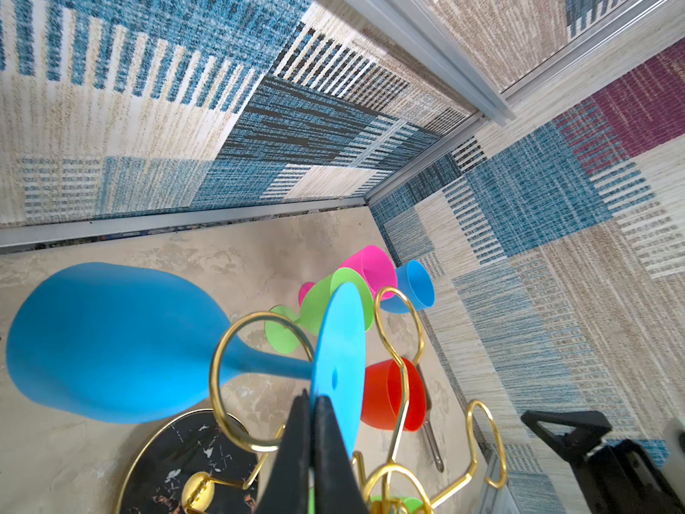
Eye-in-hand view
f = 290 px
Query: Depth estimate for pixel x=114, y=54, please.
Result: Maybe 8.1 in.
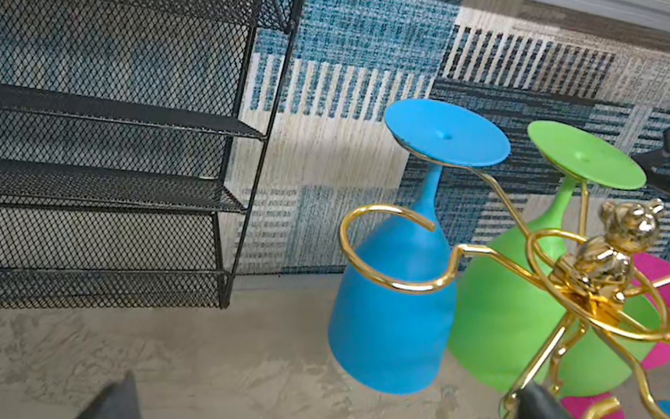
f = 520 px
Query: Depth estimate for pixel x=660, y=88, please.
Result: Maybe 27.9 in.
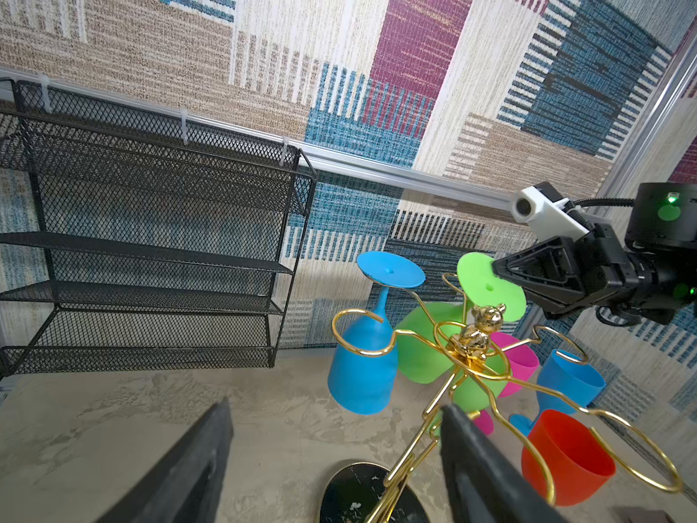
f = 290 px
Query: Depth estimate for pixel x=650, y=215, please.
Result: Maybe 12.5 in.
